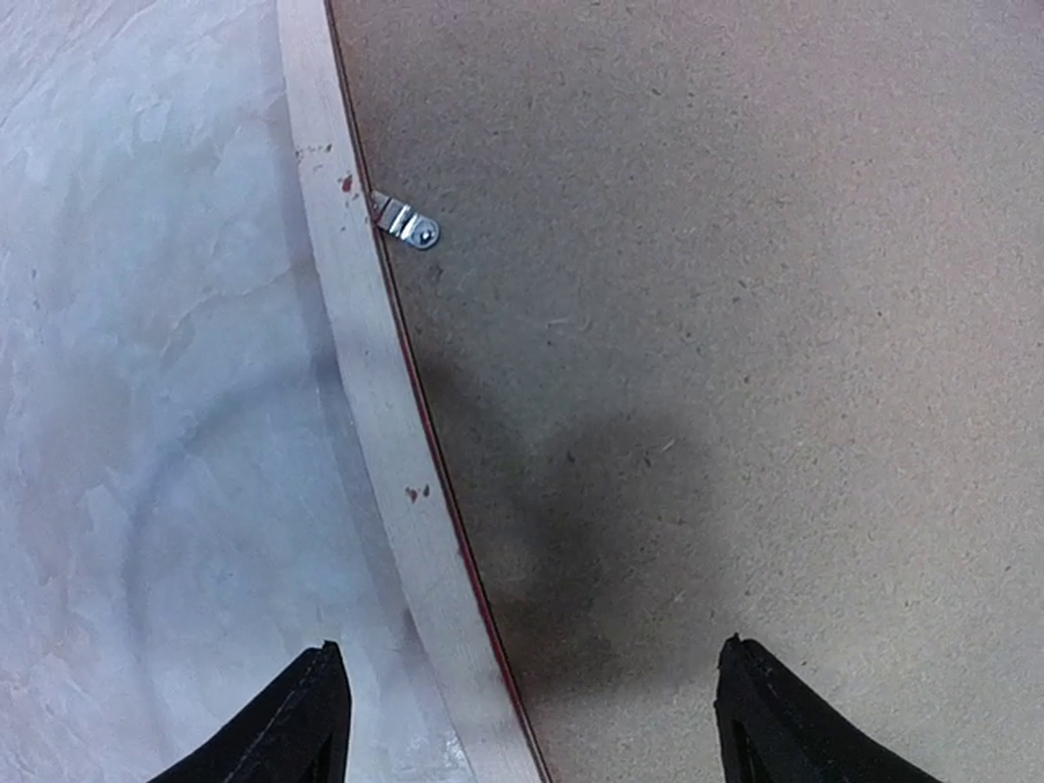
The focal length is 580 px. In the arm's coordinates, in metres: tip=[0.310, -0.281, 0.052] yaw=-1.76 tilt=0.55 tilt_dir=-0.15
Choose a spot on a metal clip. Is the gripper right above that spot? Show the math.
Metal clip: at (397, 219)
Going straight down, the gripper lands at: (533, 624)
Offset right in the image ≈ -0.031 m
Offset up in the image ≈ 0.098 m
Image right, in the arm's axes = (cos(yaw), sin(yaw)) = (cos(-1.76), sin(-1.76)) = (-0.188, -0.982)
Image up, in the arm's axes = (-sin(yaw), cos(yaw)) = (0.982, -0.188)
Move = offset right × image right + offset up × image up = -0.031 × (-0.188, -0.982) + 0.098 × (0.982, -0.188) = (0.102, 0.012) m
New position = tip + move = (0.310, -0.281) + (0.102, 0.012) = (0.412, -0.269) m
Length of the move = √(0.102² + 0.012²) = 0.103 m
Lined up (within 0.02 m)? 0.103 ≥ 0.02, so no
